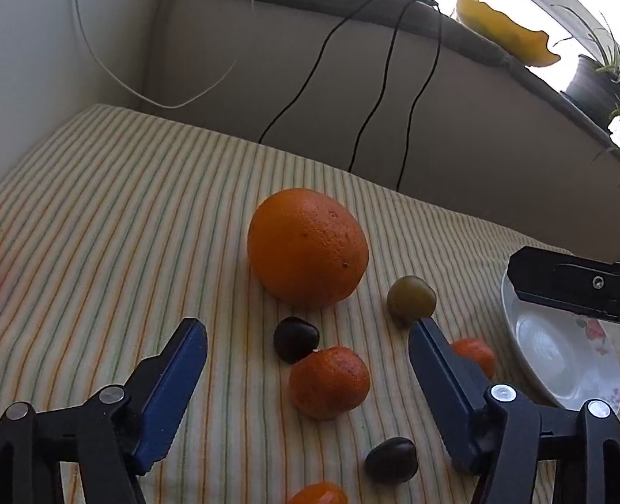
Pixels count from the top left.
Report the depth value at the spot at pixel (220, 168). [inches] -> 10.9 in
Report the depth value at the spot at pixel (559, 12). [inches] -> 33.4 in
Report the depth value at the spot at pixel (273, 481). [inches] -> 5.3 in
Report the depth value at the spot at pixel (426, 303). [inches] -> 8.7 in
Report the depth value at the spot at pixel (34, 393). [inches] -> 4.5 in
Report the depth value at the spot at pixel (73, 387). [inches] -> 5.0 in
